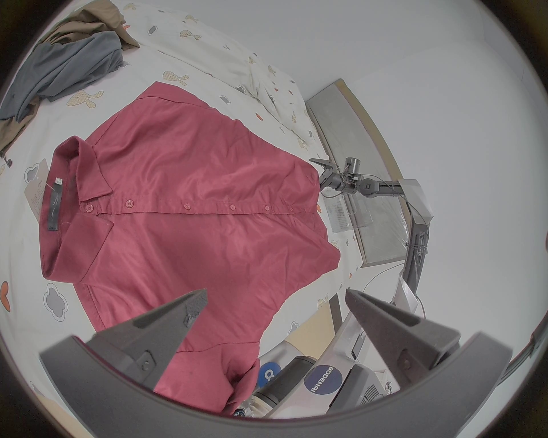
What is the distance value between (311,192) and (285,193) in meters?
0.13

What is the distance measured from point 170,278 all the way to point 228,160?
0.26 metres

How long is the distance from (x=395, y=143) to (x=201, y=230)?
125.3cm

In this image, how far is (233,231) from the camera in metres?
0.28

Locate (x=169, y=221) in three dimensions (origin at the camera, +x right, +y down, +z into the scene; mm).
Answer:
(-155, 2, 192)

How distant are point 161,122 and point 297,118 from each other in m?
0.63

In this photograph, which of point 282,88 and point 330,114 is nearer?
point 282,88

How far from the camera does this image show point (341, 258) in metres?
0.62

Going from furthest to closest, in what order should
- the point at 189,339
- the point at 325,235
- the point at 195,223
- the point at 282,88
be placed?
the point at 282,88 > the point at 325,235 > the point at 195,223 > the point at 189,339

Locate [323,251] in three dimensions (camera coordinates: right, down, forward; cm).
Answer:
(16.0, 10.1, 46.0)

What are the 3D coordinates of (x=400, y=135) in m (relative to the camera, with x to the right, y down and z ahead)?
(0.892, -0.599, 0.758)

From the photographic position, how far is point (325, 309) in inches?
42.21

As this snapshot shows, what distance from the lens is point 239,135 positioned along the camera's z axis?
1.053 ft

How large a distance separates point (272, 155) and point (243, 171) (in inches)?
5.70

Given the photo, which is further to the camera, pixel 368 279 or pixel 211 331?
pixel 368 279

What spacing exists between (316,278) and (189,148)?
0.45 meters

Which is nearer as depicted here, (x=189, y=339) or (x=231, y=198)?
(x=189, y=339)

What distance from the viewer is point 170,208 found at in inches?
7.77

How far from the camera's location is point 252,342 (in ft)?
0.64

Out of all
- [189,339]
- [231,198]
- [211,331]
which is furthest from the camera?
[231,198]

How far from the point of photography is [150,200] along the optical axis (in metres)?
0.18

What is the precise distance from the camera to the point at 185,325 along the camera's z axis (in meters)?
0.06

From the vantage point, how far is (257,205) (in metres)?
0.33
